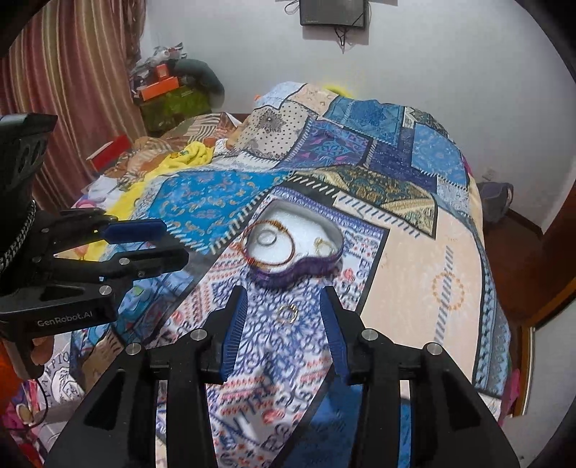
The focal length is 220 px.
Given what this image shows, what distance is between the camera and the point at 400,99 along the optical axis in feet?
3.423

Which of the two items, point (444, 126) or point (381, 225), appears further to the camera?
point (444, 126)

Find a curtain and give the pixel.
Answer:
[64, 72]

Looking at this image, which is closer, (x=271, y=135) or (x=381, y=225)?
(x=381, y=225)

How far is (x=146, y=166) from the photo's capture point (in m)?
0.772

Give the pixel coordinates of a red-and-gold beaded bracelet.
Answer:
[268, 245]

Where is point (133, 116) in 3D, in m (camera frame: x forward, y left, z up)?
(1.349, 1.226, 1.019)

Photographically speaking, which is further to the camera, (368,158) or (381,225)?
(368,158)

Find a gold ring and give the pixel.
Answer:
[322, 245]

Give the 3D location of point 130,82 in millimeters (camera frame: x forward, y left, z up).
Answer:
(1183, 1249, 1297)

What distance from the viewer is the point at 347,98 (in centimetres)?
67.1

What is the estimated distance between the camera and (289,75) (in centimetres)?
123.0

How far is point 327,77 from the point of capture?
114.6 centimetres

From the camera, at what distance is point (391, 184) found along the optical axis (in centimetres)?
32.5

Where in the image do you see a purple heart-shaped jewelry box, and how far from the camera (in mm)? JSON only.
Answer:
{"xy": [306, 268], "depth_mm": 221}

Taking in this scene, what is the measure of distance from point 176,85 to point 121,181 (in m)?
0.972

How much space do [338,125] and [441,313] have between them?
0.588 meters

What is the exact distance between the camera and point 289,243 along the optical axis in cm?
23.5

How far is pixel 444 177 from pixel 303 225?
1.706 feet

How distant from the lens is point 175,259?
13.8cm

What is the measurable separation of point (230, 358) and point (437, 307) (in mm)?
242
